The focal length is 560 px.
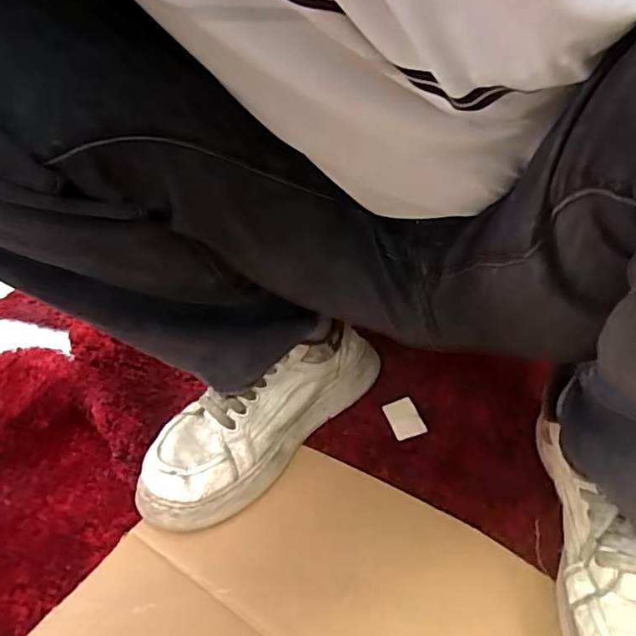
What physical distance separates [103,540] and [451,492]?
304 millimetres

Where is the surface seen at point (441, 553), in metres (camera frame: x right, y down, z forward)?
(0.096, 0.185, 0.461)

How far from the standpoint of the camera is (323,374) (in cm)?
56.2

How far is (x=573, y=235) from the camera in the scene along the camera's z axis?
9.42 inches

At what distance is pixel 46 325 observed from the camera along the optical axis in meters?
0.770

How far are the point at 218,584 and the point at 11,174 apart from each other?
34.9 centimetres

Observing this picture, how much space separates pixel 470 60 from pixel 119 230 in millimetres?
196

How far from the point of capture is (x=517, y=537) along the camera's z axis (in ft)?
1.542

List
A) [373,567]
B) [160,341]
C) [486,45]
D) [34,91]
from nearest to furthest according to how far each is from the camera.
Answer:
1. [486,45]
2. [34,91]
3. [160,341]
4. [373,567]

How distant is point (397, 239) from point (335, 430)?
24.0 cm

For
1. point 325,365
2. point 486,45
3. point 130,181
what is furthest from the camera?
point 325,365

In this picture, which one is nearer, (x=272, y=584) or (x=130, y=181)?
(x=130, y=181)

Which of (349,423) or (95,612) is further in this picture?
(349,423)

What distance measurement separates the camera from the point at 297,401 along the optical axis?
1.767ft

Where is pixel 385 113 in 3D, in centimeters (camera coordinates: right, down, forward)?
(3.0, -9.2, 25.1)

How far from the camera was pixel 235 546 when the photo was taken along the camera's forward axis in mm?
475

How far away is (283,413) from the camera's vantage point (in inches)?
20.77

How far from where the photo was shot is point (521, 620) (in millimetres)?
421

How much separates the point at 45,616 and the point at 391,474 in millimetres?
305

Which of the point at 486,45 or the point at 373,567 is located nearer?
the point at 486,45

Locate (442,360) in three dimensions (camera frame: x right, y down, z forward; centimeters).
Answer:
(13.4, 4.5, 62.4)

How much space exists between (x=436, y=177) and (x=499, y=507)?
1.016 feet

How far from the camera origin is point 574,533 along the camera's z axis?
42.6 cm
